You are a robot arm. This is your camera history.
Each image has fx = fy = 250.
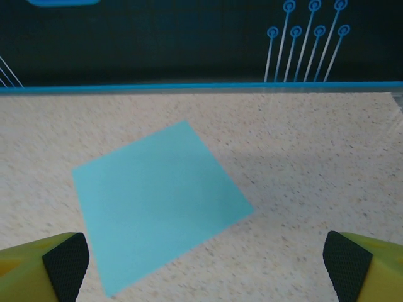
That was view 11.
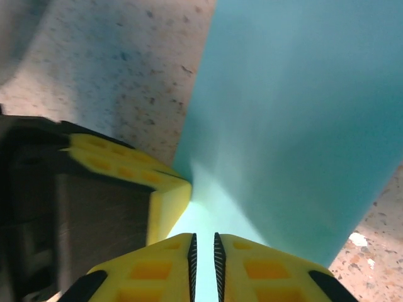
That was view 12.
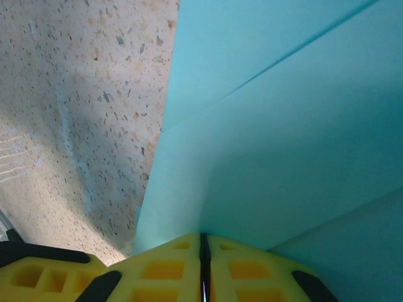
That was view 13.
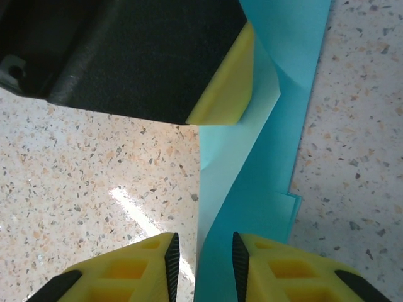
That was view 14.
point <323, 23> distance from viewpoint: 116 mm
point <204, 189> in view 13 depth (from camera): 85 mm
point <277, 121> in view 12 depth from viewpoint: 107 mm
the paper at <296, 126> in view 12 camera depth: 104 mm
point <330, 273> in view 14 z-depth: 60 mm
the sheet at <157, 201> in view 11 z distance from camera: 319 mm
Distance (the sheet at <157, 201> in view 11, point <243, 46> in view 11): 294 mm
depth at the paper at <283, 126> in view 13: 60 mm
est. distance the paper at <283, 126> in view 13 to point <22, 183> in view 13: 300 mm
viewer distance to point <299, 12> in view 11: 372 mm
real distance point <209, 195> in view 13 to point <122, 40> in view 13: 63 mm
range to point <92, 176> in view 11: 349 mm
